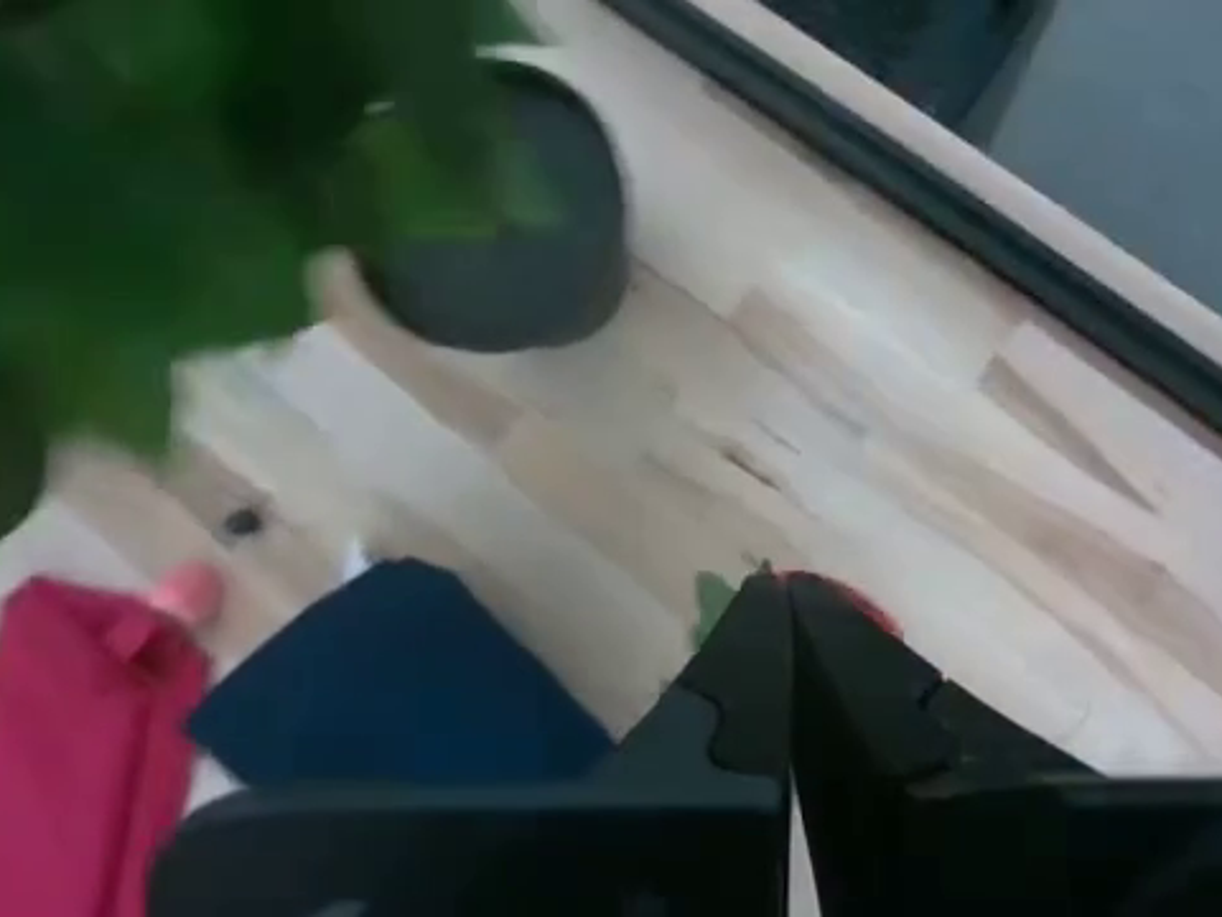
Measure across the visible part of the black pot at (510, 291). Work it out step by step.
Real size ≈ 10.8 cm
Edge pixels: (454, 344), (597, 118)
Apparent size = √((597 - 454)² + (344 - 118)²) = 267 px
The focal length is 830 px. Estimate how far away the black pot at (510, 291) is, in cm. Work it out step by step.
Depth = focal length × real size / apparent size = 830 × 10.8 / 267 = 33.6 cm
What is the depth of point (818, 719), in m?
0.08
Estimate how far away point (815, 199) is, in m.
0.41
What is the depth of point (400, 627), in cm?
34.4
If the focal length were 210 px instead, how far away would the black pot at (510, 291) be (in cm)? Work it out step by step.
Depth = focal length × real size / apparent size = 210 × 10.8 / 267 = 8.5 cm
